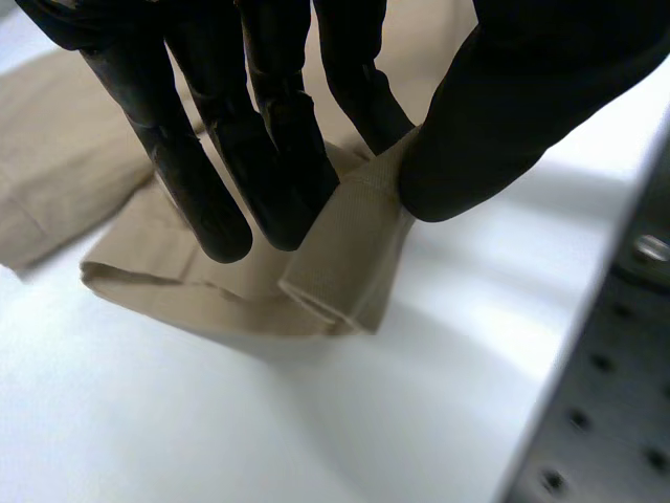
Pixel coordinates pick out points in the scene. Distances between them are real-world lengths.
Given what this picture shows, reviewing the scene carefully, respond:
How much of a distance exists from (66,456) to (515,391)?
229 millimetres

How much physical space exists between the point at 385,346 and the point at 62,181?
0.308m

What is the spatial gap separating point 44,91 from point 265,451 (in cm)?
49.1

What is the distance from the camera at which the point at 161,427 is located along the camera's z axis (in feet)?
0.696

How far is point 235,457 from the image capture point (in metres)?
0.196

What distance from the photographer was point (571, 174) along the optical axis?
230 millimetres

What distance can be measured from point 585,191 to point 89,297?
31.2 centimetres

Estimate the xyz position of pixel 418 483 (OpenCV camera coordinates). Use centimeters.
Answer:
(3.5, 9.6, 17.2)

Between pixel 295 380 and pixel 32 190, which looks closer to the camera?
pixel 295 380

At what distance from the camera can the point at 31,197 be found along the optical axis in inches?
13.29

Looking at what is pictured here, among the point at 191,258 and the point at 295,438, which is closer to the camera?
the point at 295,438

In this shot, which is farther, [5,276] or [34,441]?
[5,276]

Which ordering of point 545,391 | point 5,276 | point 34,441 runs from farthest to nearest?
1. point 5,276
2. point 34,441
3. point 545,391

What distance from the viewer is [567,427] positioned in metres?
0.162

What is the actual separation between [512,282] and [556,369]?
46mm

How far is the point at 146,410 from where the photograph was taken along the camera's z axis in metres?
0.219

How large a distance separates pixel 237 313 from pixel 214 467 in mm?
79

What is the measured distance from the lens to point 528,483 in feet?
0.511

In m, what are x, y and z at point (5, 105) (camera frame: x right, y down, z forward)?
(-0.379, -0.172, 0.468)

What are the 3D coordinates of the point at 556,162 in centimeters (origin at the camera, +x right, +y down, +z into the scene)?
(12.8, -5.3, 23.7)

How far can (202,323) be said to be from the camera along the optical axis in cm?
23.8

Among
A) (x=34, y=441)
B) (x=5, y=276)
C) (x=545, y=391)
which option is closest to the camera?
(x=545, y=391)

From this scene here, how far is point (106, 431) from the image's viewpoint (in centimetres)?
21.8
